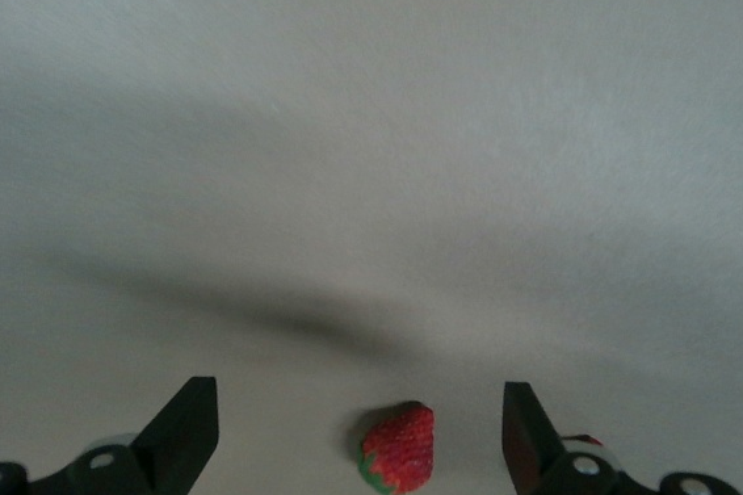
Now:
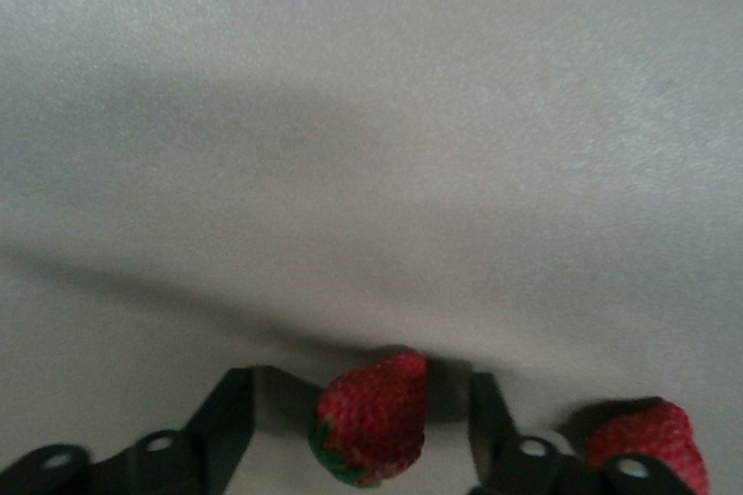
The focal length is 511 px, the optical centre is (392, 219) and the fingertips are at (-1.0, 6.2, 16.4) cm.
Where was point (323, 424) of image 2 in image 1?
[368, 456]
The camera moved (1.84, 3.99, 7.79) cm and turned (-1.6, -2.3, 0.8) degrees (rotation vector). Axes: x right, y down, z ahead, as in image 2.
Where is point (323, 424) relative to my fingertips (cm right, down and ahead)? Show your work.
In image 1: (368, 456)
Lens distortion: small
With the camera's turn undone = (368, 456) rotated by (1.6, 2.3, -0.8) degrees = (392, 439)
Parallax in x = 392 - 323 = 69 px
Pixels from centre = 392 - 392 = 0 px
Depth = (focal length * move right - pixels from centre * move ahead) / parallax = (511 * 1.84 - 0 * 7.79) / 69 = (940.24 - 0) / 69 = 940.24 / 69 = 13.6 cm
Right of the camera = (x - centre x) * depth / focal length = (323 - 392) * 13.6 / 511 = -1.8 cm
Down from the camera = (y - centre y) * depth / focal length = (424 - 219) * 13.6 / 511 = 5.5 cm
From the fingertips = (right, down, depth) - fingertips = (-1.8, 5.5, 13.6) - (-1.0, 6.2, 16.4) = (-0.8, -0.7, -2.8) cm
Would closing now pinch that exact spot? maybe
